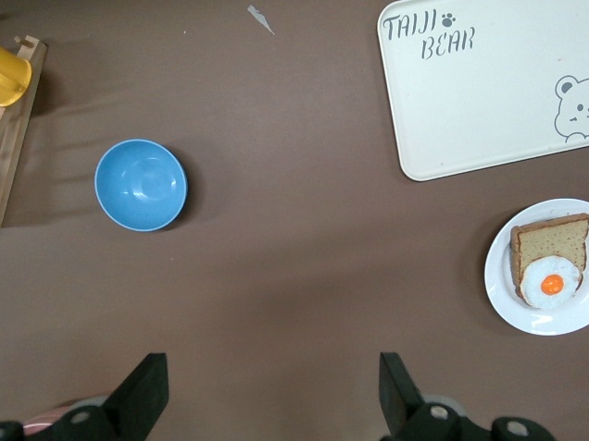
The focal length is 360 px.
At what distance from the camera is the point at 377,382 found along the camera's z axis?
0.616 m

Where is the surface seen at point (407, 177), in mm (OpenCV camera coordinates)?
(177, -67, 564)

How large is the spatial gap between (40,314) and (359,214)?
0.567m

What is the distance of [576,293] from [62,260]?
2.778 feet

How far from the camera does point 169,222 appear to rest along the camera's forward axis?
0.533 meters

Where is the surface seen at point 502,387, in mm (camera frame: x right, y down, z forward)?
(363, 292, 614)

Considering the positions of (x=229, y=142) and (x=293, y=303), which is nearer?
(x=229, y=142)

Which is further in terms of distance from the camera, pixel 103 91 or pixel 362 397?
pixel 362 397

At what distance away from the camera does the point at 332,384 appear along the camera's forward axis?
0.618 meters

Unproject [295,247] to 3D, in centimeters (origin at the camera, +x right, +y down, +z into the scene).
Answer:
(0.2, 4.4, 58.4)

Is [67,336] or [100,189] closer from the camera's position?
[100,189]

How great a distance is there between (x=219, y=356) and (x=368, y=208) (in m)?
0.356

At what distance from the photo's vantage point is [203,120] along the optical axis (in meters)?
0.557

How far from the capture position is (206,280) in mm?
595

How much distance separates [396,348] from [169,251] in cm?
41.6

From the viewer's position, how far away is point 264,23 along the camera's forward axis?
1.756ft

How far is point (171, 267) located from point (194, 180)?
0.149m

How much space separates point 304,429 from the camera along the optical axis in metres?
0.632

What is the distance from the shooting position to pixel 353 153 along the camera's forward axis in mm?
560

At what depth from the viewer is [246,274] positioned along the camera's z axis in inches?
23.30

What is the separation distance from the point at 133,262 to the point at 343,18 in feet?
1.651
